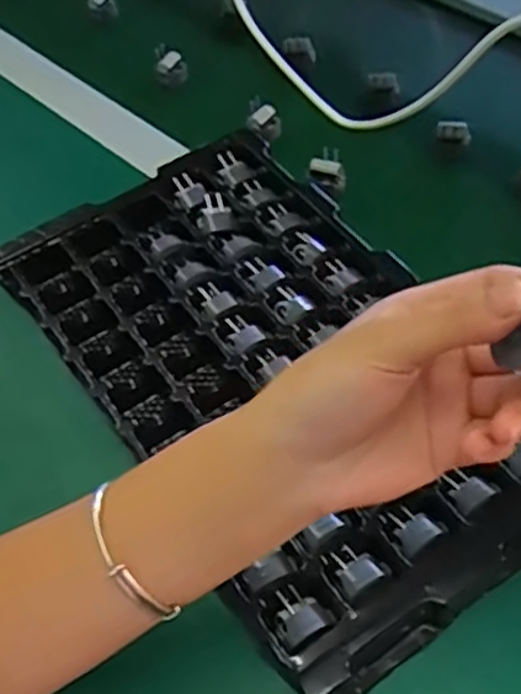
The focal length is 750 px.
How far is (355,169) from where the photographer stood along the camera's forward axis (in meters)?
0.600

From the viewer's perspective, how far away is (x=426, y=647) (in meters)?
0.362

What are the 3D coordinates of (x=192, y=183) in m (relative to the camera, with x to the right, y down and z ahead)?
(-0.048, -0.115, 0.549)

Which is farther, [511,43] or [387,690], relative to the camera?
[511,43]

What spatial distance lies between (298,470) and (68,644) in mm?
129

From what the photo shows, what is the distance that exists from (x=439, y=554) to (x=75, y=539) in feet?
0.576

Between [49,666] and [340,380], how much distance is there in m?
0.179

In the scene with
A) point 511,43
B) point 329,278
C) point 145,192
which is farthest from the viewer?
point 511,43

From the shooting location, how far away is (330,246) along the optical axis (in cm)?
50.1

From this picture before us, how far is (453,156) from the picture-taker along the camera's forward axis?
0.602m

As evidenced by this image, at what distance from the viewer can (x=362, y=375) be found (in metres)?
0.279

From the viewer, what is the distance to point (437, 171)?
1.972ft

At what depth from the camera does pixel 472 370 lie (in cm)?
31.5

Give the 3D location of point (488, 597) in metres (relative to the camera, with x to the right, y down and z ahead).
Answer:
(0.118, 0.129, 0.375)

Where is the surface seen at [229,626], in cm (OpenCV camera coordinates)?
(-1.6, 14.4, 37.8)

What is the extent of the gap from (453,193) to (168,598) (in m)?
0.413

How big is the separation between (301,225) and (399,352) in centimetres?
25.7

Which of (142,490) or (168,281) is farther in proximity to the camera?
(168,281)

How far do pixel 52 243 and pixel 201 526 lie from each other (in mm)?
304

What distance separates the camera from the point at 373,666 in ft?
1.170

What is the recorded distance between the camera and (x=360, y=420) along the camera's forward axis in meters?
0.285

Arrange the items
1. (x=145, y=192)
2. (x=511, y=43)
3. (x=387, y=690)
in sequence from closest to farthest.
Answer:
1. (x=387, y=690)
2. (x=145, y=192)
3. (x=511, y=43)

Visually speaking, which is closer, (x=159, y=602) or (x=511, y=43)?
(x=159, y=602)
